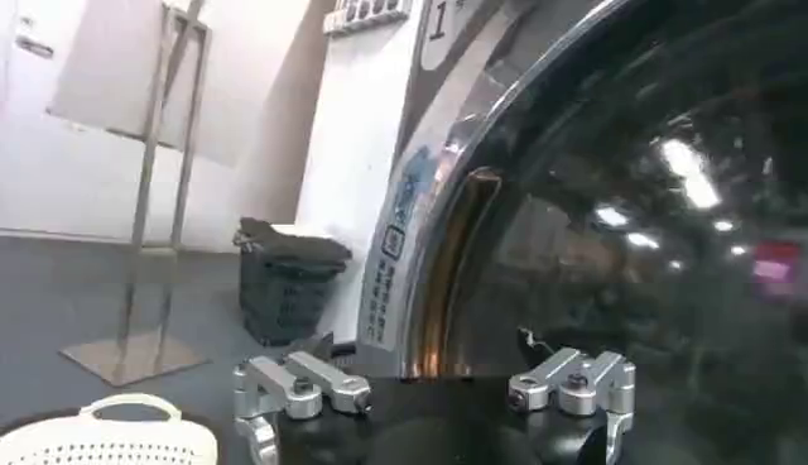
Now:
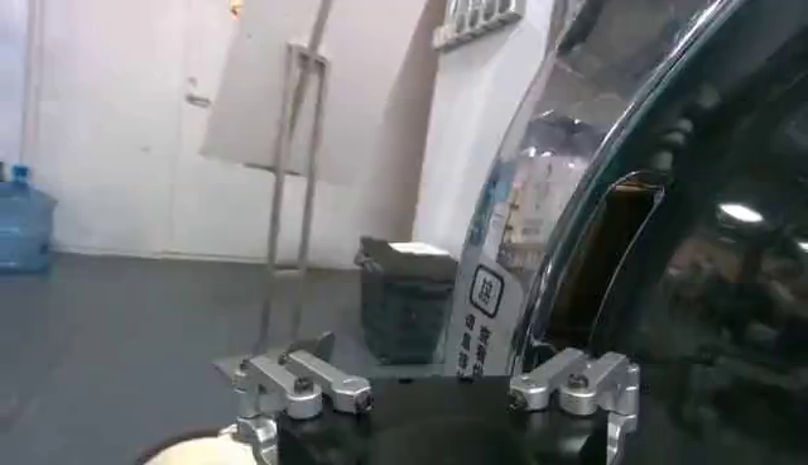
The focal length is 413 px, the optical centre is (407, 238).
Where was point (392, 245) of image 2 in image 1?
[274, 227]
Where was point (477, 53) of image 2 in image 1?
[366, 44]
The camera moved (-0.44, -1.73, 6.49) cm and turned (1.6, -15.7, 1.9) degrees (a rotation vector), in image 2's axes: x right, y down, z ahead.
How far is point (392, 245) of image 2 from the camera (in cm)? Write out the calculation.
Same point in image 1: (274, 227)
Lens distortion: small
With the camera's turn undone = (274, 227) rotated by (-1.6, 15.7, -1.9) degrees = (391, 241)
Disparity in y = 241 - 245 = -4 px, too small to triangulate
Depth by eye ≈ 186.7 cm
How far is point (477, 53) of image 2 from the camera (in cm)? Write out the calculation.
Same point in image 1: (366, 44)
Lens distortion: small
With the camera's turn undone = (366, 44) rotated by (-1.6, 15.7, -1.9) degrees = (474, 56)
Disparity in x = 474 - 477 = -3 px, too small to triangulate
Depth by eye ≈ 162.4 cm
